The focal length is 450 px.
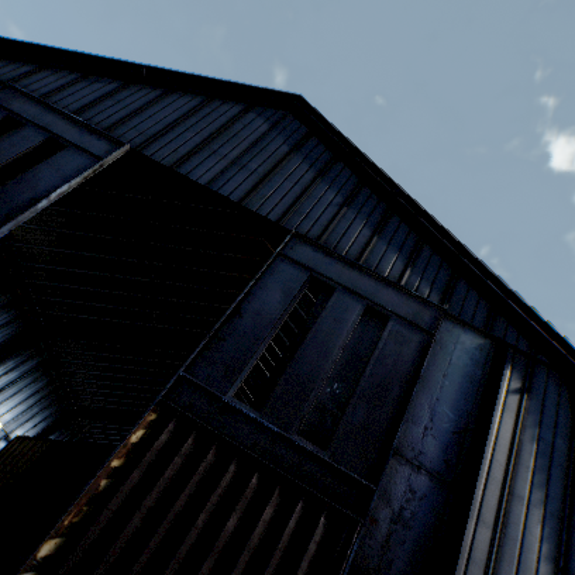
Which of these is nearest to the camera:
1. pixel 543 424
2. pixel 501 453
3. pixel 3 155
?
pixel 501 453

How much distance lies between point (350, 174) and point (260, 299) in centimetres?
661

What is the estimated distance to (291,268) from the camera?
38.9ft

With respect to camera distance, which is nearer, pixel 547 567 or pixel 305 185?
pixel 547 567

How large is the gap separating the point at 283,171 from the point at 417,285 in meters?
5.60

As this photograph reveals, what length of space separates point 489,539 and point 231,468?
522 cm

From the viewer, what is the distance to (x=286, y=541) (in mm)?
7615

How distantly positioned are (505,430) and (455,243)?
18.9ft

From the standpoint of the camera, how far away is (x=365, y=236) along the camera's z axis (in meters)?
13.6

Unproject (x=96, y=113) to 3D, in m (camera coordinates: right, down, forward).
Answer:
(-6.13, -5.52, 14.65)

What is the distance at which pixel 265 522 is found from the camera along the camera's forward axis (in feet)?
25.4

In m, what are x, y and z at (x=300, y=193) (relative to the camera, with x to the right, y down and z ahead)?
(0.38, -2.84, 14.24)

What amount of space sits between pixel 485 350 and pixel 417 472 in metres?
4.13

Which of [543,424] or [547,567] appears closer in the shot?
[547,567]

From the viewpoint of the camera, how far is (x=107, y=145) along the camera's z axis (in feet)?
44.2

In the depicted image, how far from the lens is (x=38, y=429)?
116 ft

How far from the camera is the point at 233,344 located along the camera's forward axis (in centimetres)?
997

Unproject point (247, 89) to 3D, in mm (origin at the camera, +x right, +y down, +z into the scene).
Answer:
(-1508, -7136, 17057)

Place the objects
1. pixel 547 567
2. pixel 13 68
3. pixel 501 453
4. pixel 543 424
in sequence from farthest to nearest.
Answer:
pixel 13 68 > pixel 543 424 > pixel 501 453 > pixel 547 567

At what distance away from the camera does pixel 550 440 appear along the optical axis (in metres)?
10.4

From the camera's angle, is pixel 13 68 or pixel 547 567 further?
pixel 13 68

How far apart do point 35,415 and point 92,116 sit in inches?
1110

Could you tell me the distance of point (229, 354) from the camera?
979cm
